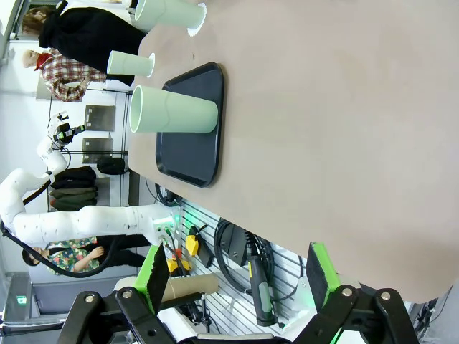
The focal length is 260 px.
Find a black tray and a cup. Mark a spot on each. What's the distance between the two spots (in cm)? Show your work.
Black tray: pixel (187, 155), depth ≈ 61.4 cm
Cup: pixel (158, 110), depth ≈ 42.2 cm
Gap in the image plane ≈ 6.4 cm
Depth gap = 61.4 − 42.2 = 19.2 cm
Distance = √(gap in the image plane² + depth gap²) = √(6.4² + 19.2²) = 20.2 cm
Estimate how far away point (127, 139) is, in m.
4.12
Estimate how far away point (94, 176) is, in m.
3.77
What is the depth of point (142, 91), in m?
0.40
